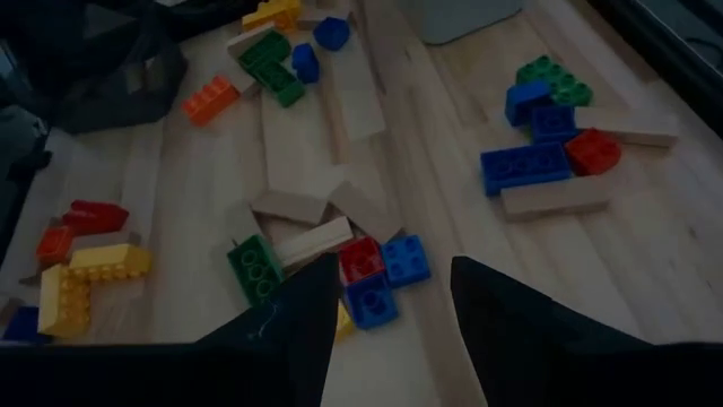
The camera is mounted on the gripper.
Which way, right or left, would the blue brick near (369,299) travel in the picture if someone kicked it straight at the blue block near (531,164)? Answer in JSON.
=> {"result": "right"}
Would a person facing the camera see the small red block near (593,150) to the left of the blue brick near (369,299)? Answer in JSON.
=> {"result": "yes"}
